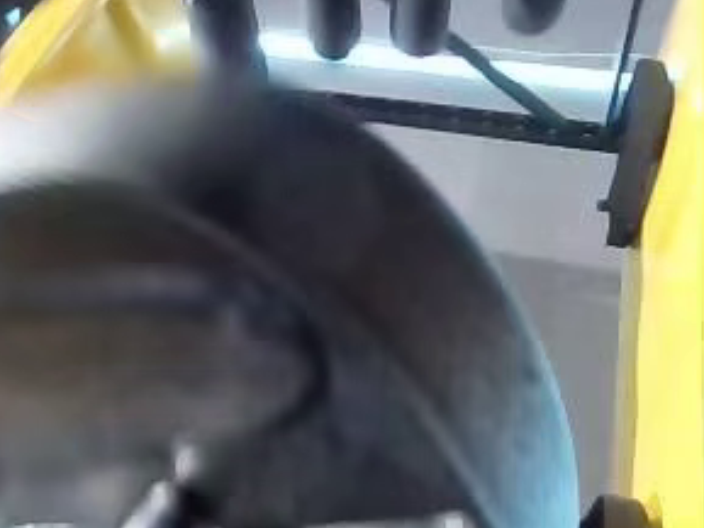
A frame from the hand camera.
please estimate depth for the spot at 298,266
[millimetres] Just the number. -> 153
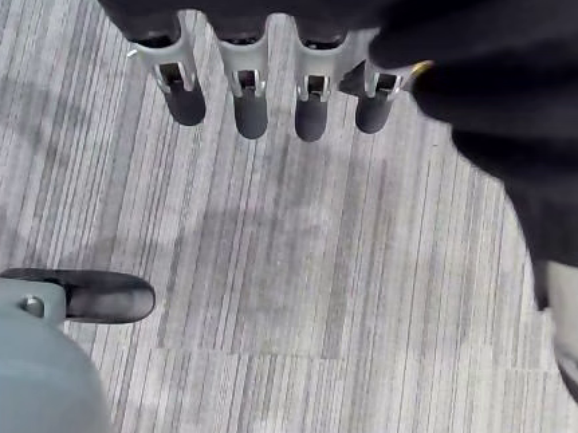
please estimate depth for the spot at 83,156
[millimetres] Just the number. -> 541
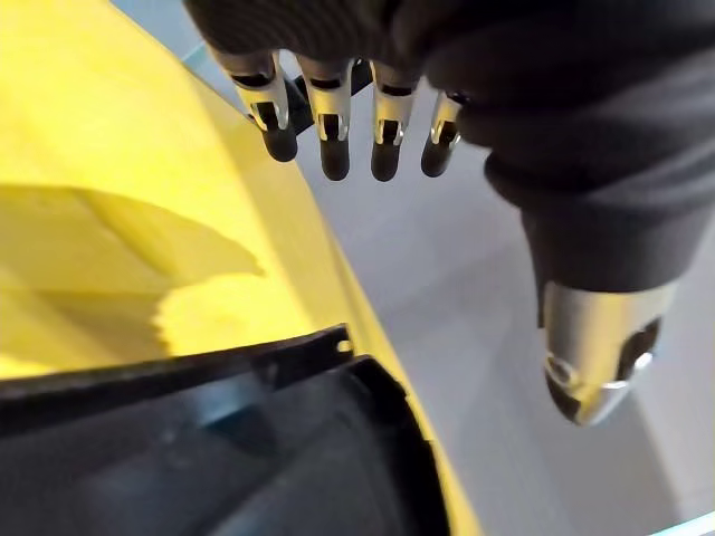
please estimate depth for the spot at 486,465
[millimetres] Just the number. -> 676
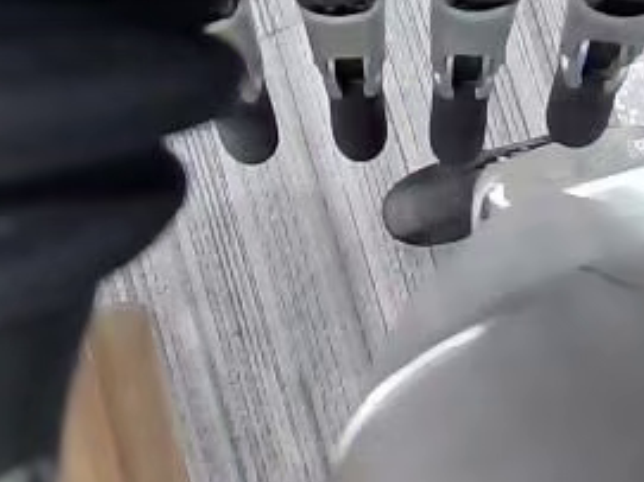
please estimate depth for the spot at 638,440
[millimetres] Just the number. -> 113
